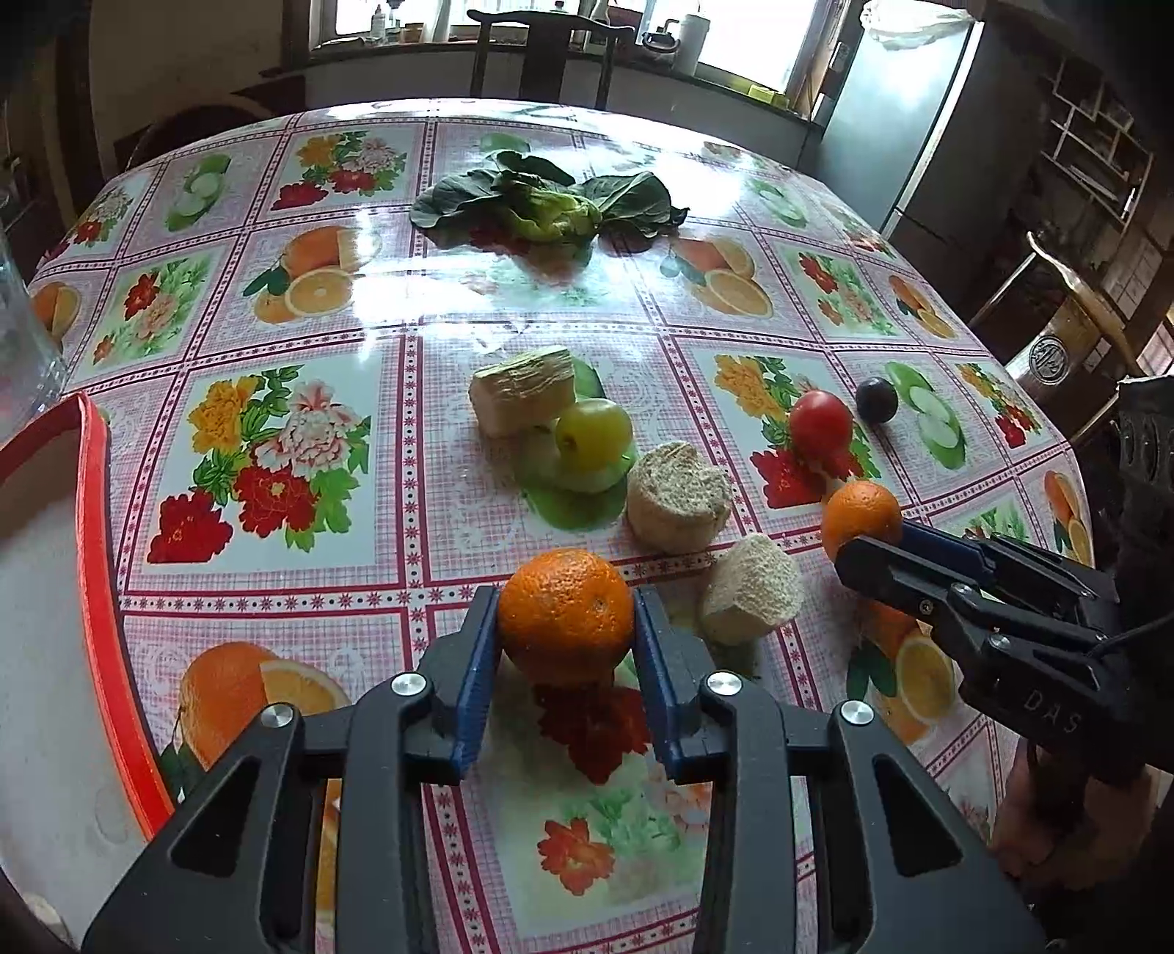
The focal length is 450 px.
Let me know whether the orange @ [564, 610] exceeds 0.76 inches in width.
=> Yes.
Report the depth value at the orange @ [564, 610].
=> ~10.1 centimeters.
